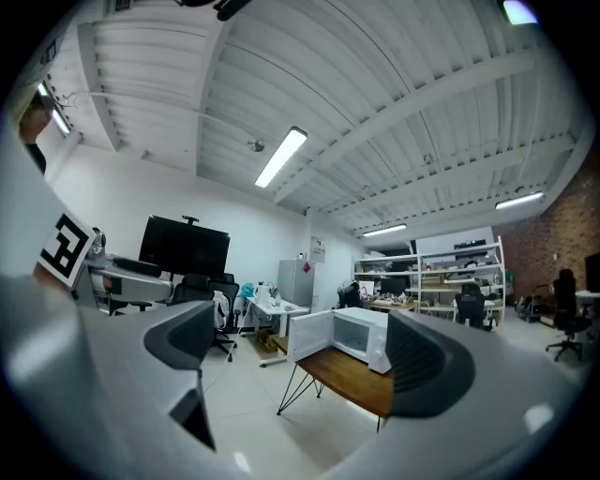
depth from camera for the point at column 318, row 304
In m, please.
3.26 m.

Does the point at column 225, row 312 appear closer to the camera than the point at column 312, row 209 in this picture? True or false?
True.

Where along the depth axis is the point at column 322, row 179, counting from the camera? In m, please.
2.57 m.

